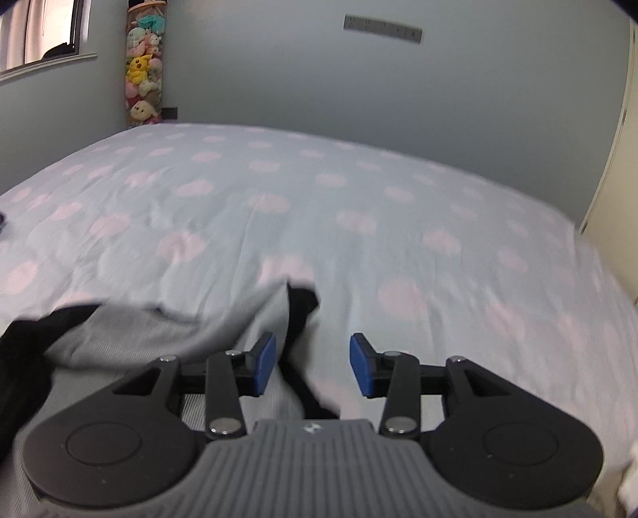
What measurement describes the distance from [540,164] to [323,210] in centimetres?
166.6

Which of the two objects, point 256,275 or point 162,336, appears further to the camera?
point 256,275

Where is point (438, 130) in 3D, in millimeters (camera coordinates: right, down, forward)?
(682, -759, 1401)

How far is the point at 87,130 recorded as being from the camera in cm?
126.3

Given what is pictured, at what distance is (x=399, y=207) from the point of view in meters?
0.553

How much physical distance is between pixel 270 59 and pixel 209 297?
1608 mm

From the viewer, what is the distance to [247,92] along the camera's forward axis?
1.502m

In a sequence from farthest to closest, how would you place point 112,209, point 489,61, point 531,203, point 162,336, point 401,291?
1. point 489,61
2. point 531,203
3. point 112,209
4. point 401,291
5. point 162,336

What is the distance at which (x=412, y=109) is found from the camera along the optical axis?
137.8 cm

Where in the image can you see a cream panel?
[614, 159]

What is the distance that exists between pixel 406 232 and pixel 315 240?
16.1 cm

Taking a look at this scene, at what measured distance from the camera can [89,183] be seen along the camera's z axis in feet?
1.661

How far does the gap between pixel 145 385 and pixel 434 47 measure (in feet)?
5.771

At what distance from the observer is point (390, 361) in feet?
0.315

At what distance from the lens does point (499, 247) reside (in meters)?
0.489

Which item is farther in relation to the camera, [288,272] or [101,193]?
[101,193]

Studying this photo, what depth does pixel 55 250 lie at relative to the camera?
1.087 feet

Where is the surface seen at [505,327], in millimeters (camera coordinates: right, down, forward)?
(251, 74, 328)
